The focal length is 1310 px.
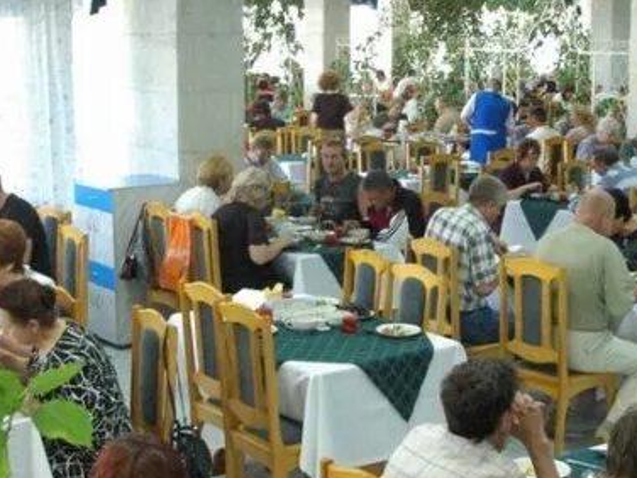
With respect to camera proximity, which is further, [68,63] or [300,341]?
[68,63]

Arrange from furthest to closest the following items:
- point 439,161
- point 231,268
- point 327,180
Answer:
point 439,161, point 327,180, point 231,268

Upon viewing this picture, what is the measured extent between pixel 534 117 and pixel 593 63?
26.3ft

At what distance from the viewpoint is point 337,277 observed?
7.34 metres

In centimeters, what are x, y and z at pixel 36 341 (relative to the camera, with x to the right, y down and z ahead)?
(-88, 32, 410)

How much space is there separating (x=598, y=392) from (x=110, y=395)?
150 inches

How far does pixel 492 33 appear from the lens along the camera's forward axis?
21294 mm

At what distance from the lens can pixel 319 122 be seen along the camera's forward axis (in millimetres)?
13537

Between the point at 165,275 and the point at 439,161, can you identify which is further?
the point at 439,161

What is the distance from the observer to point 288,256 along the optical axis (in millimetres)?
7274

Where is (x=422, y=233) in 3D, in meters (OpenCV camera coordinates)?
(0.65, -0.04, 8.14)

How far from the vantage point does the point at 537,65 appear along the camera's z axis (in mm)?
21499

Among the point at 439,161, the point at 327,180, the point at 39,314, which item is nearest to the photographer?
the point at 39,314

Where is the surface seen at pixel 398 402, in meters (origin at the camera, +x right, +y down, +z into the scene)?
(0.32, 0.65, 5.18)

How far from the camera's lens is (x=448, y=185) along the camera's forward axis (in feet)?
35.8

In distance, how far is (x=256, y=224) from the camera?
6.96 metres

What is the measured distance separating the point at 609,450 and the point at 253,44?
15.4 m

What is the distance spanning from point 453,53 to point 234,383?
51.0 feet

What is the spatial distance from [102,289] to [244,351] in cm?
332

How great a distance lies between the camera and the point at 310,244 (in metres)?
7.46

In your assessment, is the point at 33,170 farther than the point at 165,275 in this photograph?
Yes

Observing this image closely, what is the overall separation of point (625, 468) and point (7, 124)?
22.5 ft

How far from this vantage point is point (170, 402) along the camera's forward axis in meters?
4.79
